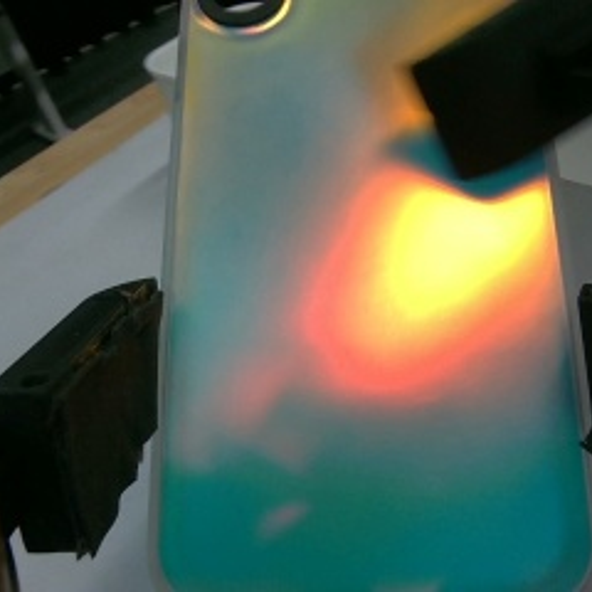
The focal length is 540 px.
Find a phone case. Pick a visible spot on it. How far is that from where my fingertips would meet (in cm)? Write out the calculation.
Where the fingertips would meet: pixel (361, 332), depth ≈ 11.4 cm
Phone case: pixel (371, 464), depth ≈ 8.4 cm
Ahead = object depth - fingertip depth = 8.4 - 11.4 = -3.0 cm
Right of the fingertips ≈ -0.1 cm
Down from the fingertips ≈ 1.9 cm
Straight-line distance = sqrt(ahead^2 + right^2 + down^2) = sqrt((-3.0)^2 + (-0.1)^2 + 1.9^2) = 3.6 cm
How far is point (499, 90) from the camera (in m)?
0.08
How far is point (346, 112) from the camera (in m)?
0.10
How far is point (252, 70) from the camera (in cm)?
10.6
